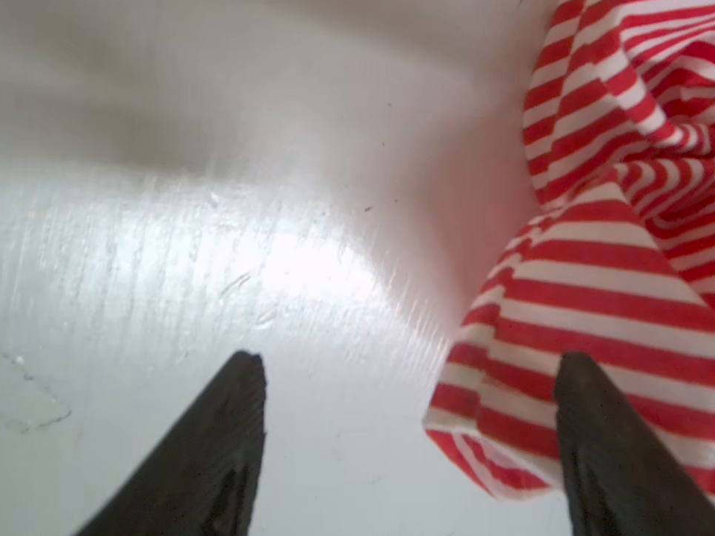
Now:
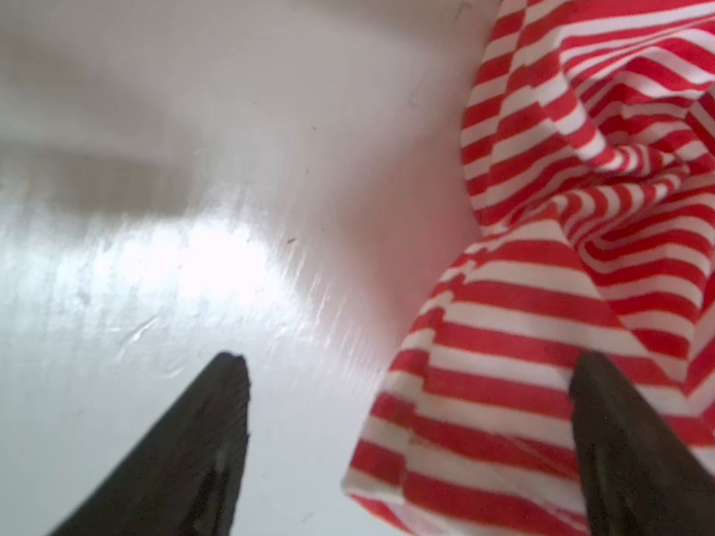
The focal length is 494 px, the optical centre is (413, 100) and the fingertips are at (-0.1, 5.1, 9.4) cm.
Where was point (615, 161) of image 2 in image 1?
[675, 136]
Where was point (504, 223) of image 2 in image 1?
[565, 197]
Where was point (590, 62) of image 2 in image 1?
[649, 43]
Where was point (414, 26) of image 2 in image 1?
[478, 11]
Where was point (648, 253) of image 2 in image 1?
[710, 227]
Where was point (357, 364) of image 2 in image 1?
[425, 332]
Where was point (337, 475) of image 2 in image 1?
[418, 414]
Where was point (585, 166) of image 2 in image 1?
[645, 141]
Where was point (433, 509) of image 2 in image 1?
[505, 441]
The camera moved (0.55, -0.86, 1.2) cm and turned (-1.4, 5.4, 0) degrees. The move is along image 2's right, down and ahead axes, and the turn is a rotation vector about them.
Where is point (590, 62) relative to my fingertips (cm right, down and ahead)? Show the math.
Match in image 1: (649, 43)
Lens distortion: small
Corrected for the turn = (649, 43) rotated by (1.4, -5.4, 0) degrees = (595, 33)
Disparity in y = 33 − 62 = -29 px
Pixels from centre = 33 − 100 = -67 px
Depth = (focal length × move down − pixels from centre × move ahead) / disparity = (494 × (-0.86) − (-67) × 1.2) / (-29) = (-424.84 − (-80.4)) / (-29) = -344.44 / (-29) = 11.9 cm
Right of the camera = (x − centre x) × depth / focal length = (590 − 413) × 11.9 / 494 = 4.3 cm
Down from the camera = (y − centre y) × depth / focal length = (62 − 100) × 11.9 / 494 = -0.9 cm
Offset = (right, down, depth) − fingertips = (4.3, -0.9, 11.9) − (-0.1, 5.1, 9.4) = (4.4, -6.0, 2.5) cm
Between the fingers? no
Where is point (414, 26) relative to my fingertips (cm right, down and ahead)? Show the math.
Match in image 1: (478, 11)
Lens distortion: small, but non-square pixels can throw off triangulation
Depth by eye ≈ 12.8 cm
Right of the camera = (x − centre x) × depth / focal length = (414 − 413) × 12.8 / 494 = 0.0 cm
Down from the camera = (y − centre y) × depth / focal length = (26 − 100) × 12.8 / 494 = -1.9 cm
Offset = (right, down, depth) − fingertips = (0.0, -1.9, 12.8) − (-0.1, 5.1, 9.4) = (0.1, -7.0, 3.4) cm
Between the fingers? no
